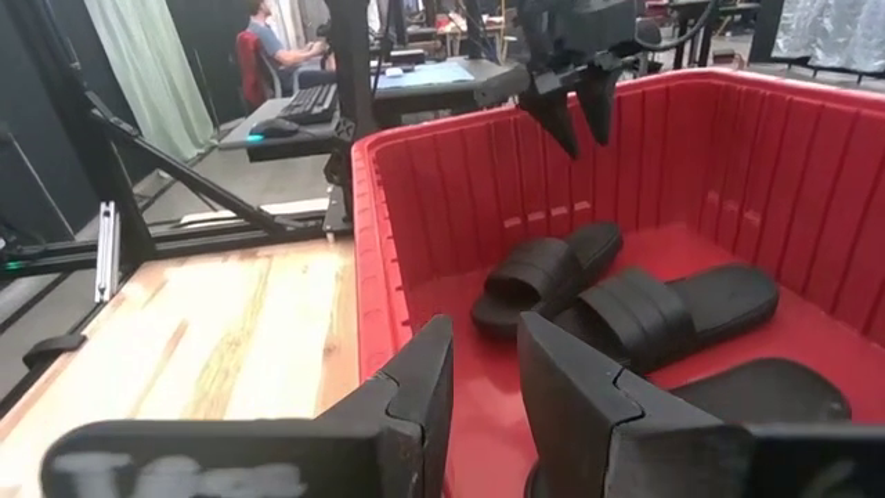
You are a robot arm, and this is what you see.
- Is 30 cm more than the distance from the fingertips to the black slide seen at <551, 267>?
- No
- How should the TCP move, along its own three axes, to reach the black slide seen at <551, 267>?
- 9.9 cm right, 12.3 cm down, 33.6 cm forward
